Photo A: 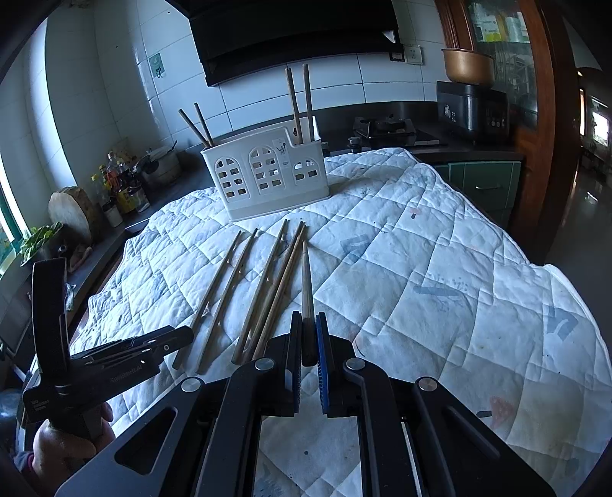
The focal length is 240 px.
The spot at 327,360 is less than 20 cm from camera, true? Yes
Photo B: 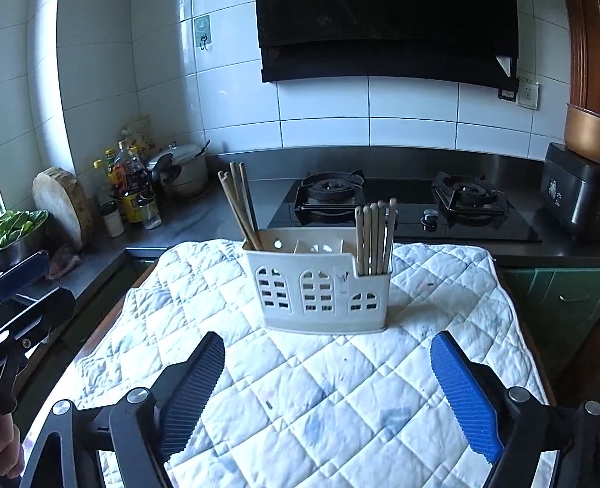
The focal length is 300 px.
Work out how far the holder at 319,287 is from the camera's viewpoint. 38.6 cm
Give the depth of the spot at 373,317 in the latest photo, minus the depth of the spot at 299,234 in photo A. 7.5 cm
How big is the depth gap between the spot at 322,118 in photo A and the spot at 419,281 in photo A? 73.2 cm
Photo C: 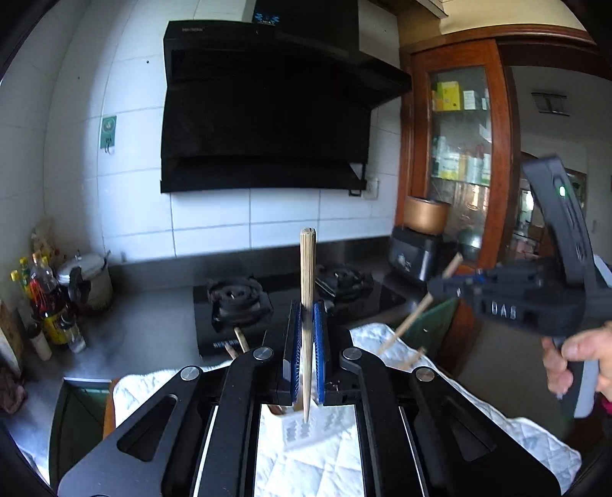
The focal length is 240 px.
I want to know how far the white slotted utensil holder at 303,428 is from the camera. 27.2 cm
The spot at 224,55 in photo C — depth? 52.0 cm
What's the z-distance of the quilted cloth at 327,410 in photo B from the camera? 31.8 cm
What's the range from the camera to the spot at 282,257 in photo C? 106.6 cm
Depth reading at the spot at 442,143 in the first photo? 63.6 cm
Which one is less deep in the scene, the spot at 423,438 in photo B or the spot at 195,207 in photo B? The spot at 423,438 in photo B
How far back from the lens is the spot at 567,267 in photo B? 54.8 cm
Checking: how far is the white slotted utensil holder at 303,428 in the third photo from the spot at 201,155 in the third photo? 83.0 cm
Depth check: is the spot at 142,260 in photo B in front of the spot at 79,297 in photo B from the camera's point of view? No
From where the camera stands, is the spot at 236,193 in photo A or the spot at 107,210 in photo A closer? The spot at 236,193 in photo A
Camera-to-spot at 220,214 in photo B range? 91.2 cm
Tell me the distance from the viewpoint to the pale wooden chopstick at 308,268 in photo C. 11.3 cm
